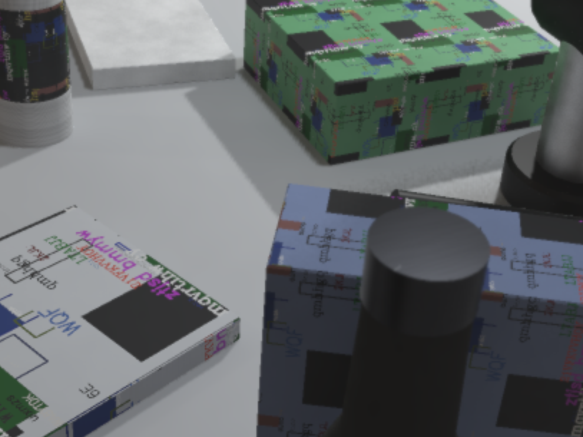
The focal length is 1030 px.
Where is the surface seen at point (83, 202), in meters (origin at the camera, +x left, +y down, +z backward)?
(0.150, -0.012, -0.775)

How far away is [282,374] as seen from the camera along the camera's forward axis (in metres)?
0.39

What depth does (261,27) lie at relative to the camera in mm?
911

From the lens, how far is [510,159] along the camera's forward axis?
0.80m

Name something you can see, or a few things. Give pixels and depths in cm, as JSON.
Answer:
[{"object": "bottle", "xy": [22, 9], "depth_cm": 76.5}, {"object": "box", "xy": [396, 63], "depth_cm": 83.3}]

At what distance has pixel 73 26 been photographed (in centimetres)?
97.5

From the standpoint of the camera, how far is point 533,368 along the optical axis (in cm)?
37.1

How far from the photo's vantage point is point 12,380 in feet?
1.97

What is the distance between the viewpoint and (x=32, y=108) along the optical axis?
0.81 m

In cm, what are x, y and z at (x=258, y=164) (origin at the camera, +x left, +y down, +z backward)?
(2.6, -4.4, -83.4)

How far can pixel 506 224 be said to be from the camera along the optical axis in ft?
1.28
